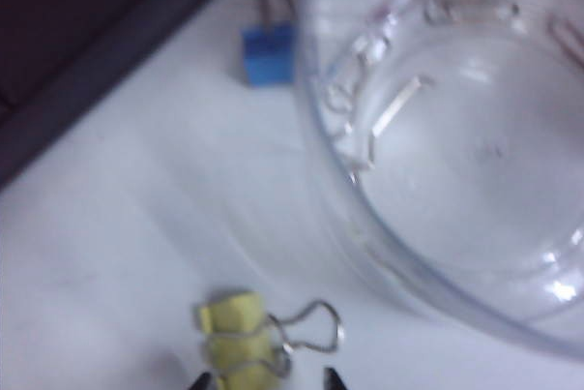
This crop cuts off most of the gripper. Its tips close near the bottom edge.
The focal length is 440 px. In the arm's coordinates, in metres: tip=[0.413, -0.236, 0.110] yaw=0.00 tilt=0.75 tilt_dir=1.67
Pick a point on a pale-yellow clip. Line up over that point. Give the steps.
Pale-yellow clip: at (240, 347)
Spot straight below the gripper: (289, 367)
Error right in the picture ≈ -0.013 m
Error up in the picture ≈ 0.005 m
Picture right, in the arm's axes = (cos(yaw), sin(yaw)) = (cos(0.00), sin(0.00)) = (1.000, 0.000)
Picture up, in the arm's axes = (-sin(yaw), cos(yaw)) = (0.000, 1.000)
Move = error right × picture right + error up × picture up = -0.013 × (1.000, 0.000) + 0.005 × (0.000, 1.000) = (-0.013, 0.005) m
New position = tip + move = (0.413, -0.236) + (-0.013, 0.005) = (0.400, -0.231) m
Length of the move = √((-0.013)² + 0.005²) = 0.014 m
Lined up already (within 0.02 m)? 0.014 < 0.02, so yes
